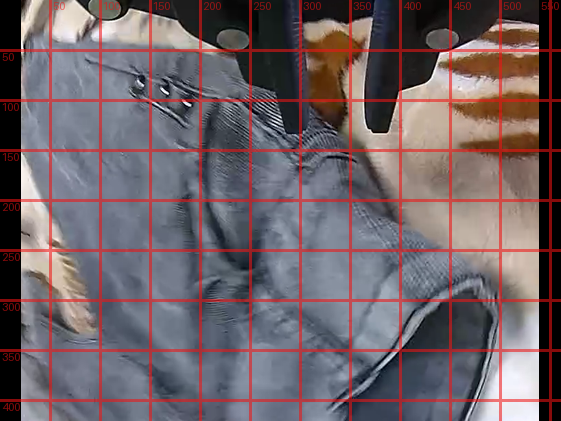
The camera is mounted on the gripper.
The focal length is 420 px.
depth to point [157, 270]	0.241m.
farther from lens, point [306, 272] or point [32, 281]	Point [32, 281].
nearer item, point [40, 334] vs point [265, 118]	Point [265, 118].
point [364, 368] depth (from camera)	0.144m.
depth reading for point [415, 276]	0.125m.
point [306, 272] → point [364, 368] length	0.041m.
